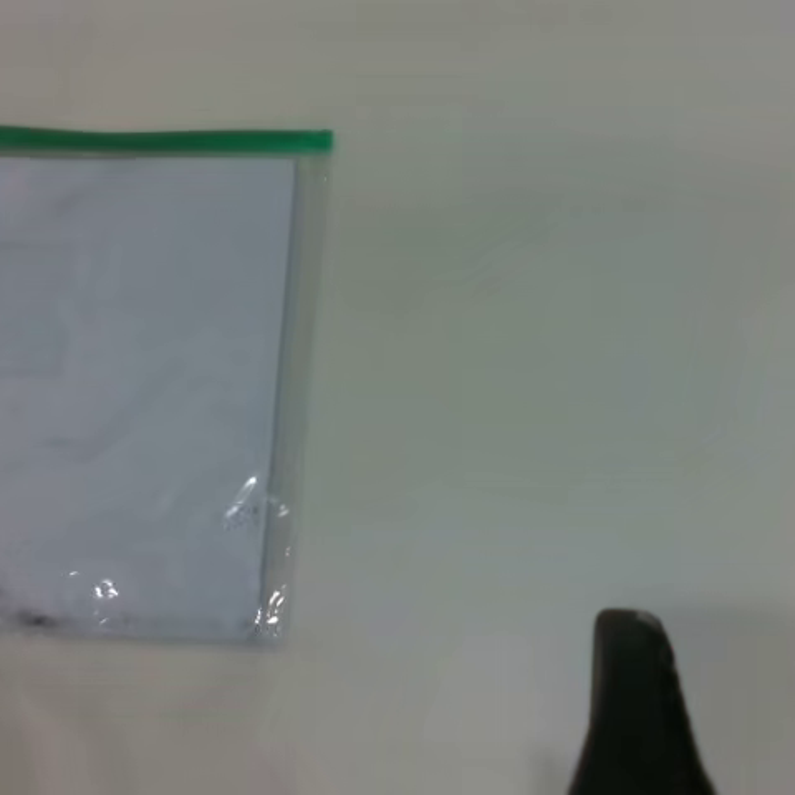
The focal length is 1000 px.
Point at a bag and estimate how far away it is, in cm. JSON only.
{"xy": [115, 381], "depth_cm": 45.6}
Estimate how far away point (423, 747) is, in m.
0.406
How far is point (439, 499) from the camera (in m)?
0.432
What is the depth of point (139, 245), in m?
0.474
